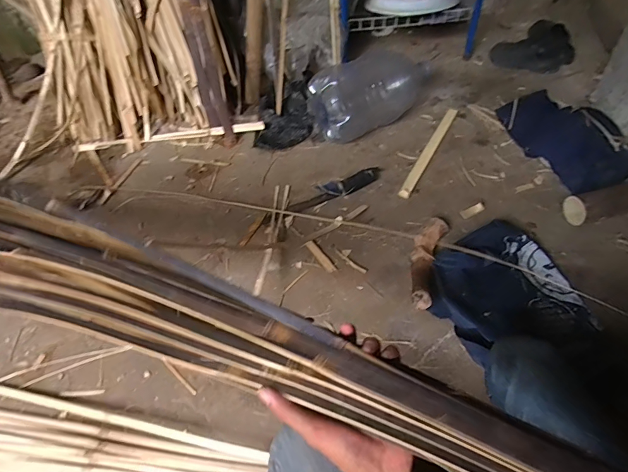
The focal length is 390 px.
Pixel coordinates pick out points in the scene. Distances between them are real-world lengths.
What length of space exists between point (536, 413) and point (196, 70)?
1.343 metres

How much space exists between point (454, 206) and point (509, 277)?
1.012 ft

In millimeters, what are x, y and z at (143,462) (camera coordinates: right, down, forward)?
(-332, 442, 755)

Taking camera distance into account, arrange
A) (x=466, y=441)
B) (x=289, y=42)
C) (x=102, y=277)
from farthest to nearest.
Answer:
(x=289, y=42), (x=102, y=277), (x=466, y=441)

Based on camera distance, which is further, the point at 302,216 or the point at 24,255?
the point at 302,216

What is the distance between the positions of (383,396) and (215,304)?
0.669 feet

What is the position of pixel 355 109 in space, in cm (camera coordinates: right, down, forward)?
(15.2, -46.3, 142.1)

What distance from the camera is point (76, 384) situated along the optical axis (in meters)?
0.887

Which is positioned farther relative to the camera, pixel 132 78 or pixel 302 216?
pixel 132 78

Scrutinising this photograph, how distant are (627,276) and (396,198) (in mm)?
606

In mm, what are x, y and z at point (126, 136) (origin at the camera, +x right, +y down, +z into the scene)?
(-693, -366, 1429)

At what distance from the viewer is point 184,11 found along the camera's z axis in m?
1.193

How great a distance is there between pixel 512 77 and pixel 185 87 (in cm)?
122.0

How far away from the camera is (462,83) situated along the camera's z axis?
162.0 cm

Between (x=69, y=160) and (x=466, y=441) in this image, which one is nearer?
(x=466, y=441)

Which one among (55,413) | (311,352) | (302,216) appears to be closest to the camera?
(311,352)

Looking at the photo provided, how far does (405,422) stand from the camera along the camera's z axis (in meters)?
0.353

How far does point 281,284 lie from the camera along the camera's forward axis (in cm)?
101.2

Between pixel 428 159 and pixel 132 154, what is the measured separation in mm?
1050

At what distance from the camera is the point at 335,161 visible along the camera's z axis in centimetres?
131.7

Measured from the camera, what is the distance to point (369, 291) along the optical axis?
0.980 meters

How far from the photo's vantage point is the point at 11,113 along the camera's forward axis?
5.353ft

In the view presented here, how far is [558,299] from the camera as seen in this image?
0.901 metres
